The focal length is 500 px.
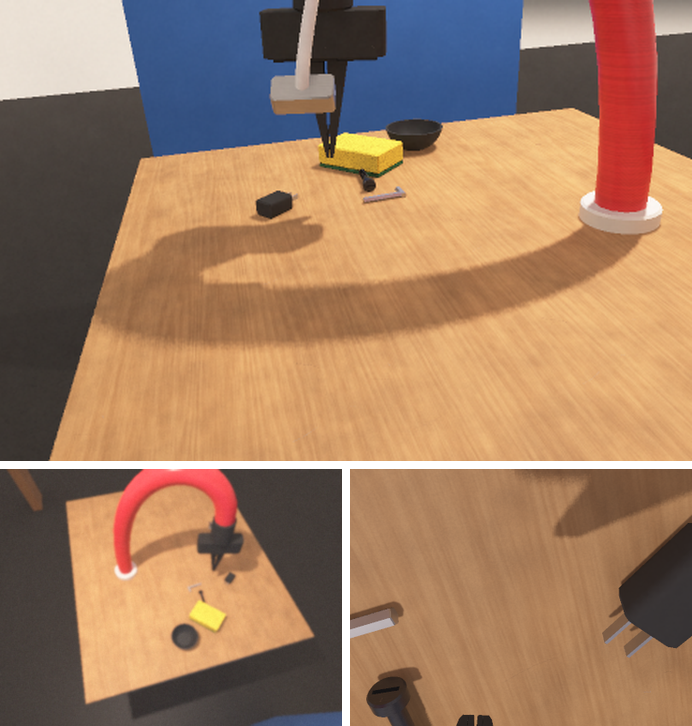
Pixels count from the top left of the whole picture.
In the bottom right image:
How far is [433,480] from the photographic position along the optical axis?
180 mm

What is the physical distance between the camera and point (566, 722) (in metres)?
0.259

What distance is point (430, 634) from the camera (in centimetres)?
22.3

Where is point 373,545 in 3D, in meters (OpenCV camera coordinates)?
(-0.058, -0.020, 0.195)

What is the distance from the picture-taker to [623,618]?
20.5 centimetres

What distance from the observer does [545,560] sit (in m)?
0.201

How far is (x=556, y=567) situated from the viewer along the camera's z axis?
203 mm

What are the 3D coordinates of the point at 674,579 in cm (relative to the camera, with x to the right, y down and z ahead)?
(5.6, -0.6, 18.1)

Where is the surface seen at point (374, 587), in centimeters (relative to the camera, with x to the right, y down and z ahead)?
(-6.1, -0.4, 20.7)

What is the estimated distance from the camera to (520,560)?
201 millimetres

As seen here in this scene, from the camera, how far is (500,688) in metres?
0.244

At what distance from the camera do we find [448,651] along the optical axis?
22.9cm
